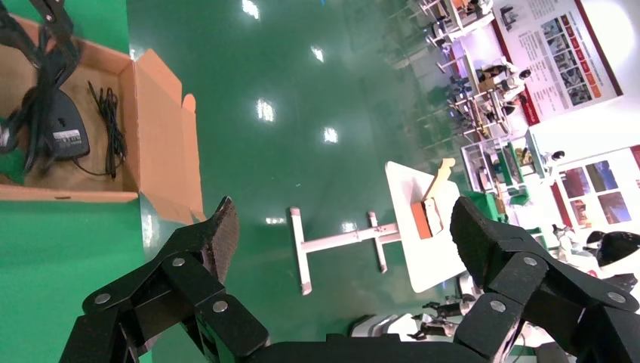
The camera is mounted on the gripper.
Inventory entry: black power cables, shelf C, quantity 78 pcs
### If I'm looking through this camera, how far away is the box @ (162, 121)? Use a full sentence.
The camera is separated from the box @ (162, 121) by 63.1cm.

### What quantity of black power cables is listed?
The entry lists 78 pcs of black power cables.

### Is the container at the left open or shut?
Open

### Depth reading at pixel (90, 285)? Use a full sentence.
From where the picture was taken, pixel (90, 285) is about 47.7cm away.

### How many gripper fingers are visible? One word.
Two

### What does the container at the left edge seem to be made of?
It seems to be made of brown cardboard.

